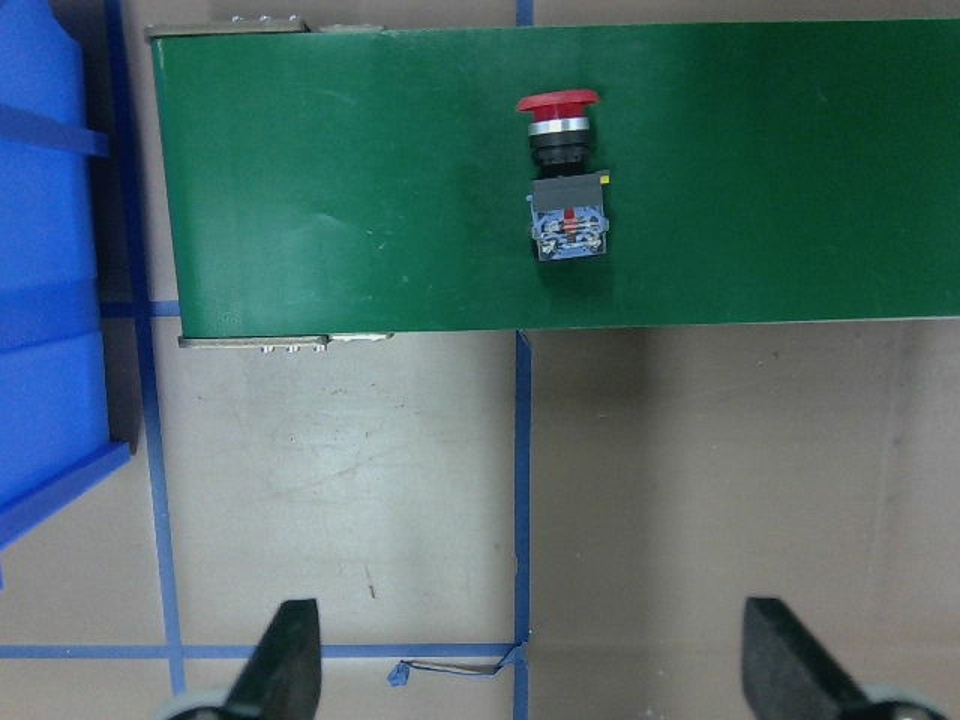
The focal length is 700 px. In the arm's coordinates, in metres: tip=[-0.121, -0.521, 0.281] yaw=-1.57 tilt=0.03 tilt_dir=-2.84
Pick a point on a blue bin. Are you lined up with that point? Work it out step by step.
Blue bin: at (57, 450)
Spot straight below the gripper: (502, 388)
Error right in the image ≈ -0.251 m
Error up in the image ≈ -0.018 m
Image right, in the arm's axes = (cos(yaw), sin(yaw)) = (cos(-1.57), sin(-1.57)) = (0.001, -1.000)
Image up, in the arm's axes = (-sin(yaw), cos(yaw)) = (1.000, 0.001)
Move = error right × image right + error up × image up = -0.251 × (0.001, -1.000) + (-0.018) × (1.000, 0.001) = (-0.018, 0.251) m
Target = tip + move = (-0.121, -0.521) + (-0.018, 0.251) = (-0.139, -0.270) m
Distance to move = √((-0.018)² + 0.251²) = 0.252 m
Lined up (within 0.02 m)? 0.252 ≥ 0.02, so no
